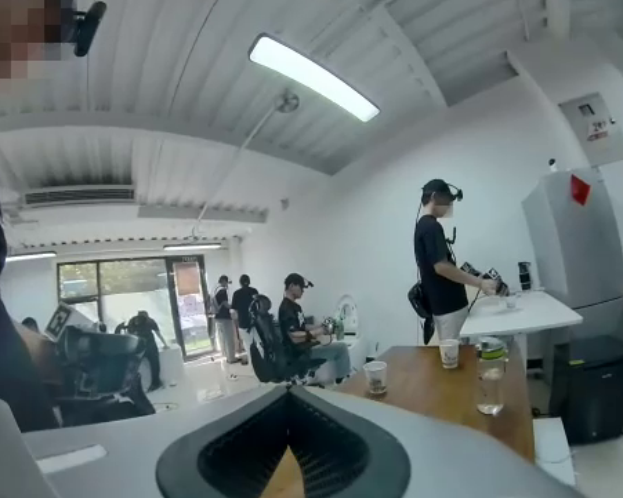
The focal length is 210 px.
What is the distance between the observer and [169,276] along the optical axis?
164.77 inches

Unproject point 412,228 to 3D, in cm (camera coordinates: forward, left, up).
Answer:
(218.9, -108.3, 24.2)

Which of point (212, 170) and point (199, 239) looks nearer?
point (212, 170)

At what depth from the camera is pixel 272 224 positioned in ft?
13.28

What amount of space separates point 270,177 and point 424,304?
102.31 inches

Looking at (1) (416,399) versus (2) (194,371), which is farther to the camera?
(2) (194,371)

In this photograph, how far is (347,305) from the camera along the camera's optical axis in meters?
2.57

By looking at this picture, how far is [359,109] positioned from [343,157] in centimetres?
121.9

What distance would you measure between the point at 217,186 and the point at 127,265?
307.0 centimetres

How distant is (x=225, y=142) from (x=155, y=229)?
2833 mm

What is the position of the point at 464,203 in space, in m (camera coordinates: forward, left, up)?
(1.806, -1.461, 0.475)

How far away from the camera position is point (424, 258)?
1.30m

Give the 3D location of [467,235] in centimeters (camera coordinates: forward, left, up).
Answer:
(177.7, -147.1, 17.3)

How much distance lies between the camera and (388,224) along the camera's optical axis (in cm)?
239.3

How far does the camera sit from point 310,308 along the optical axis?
10.614ft

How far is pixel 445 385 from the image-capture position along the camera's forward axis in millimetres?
482

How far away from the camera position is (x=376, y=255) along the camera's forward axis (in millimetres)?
2490

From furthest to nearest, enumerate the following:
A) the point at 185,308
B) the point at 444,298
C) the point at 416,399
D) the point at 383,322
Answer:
the point at 185,308
the point at 383,322
the point at 444,298
the point at 416,399

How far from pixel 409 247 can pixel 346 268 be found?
89.4cm

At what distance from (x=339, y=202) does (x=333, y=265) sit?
88.6 cm

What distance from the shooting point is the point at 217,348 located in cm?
437.9

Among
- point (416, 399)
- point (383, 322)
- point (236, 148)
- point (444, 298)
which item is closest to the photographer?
point (416, 399)
